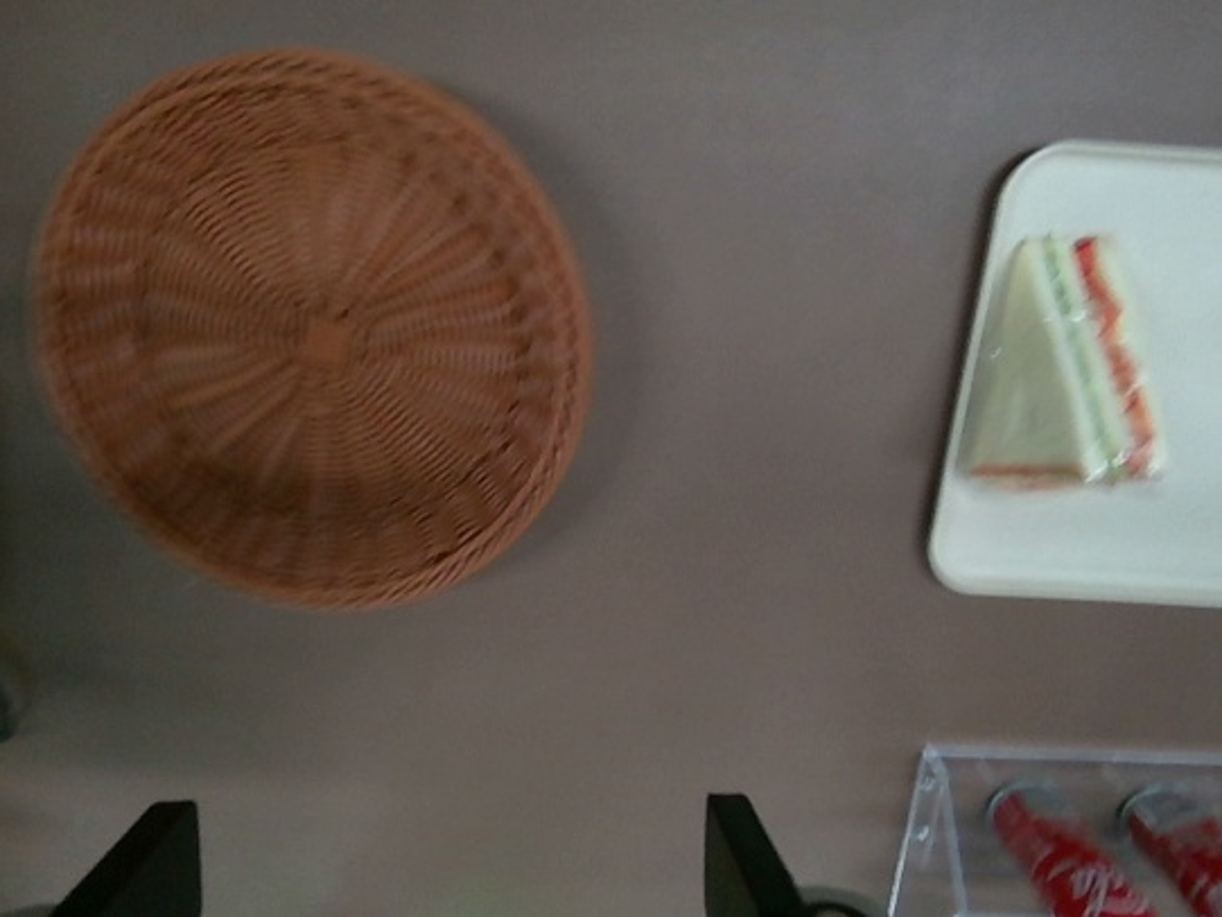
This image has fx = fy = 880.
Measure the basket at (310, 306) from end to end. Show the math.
True size ≈ 29.2 cm
Endpoints: (108, 121), (519, 531)
Size in the image = √((519 − 108)² + (531 − 121)²) = 581 px
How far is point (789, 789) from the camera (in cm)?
61.5
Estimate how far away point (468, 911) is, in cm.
65.2
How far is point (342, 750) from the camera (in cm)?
60.8
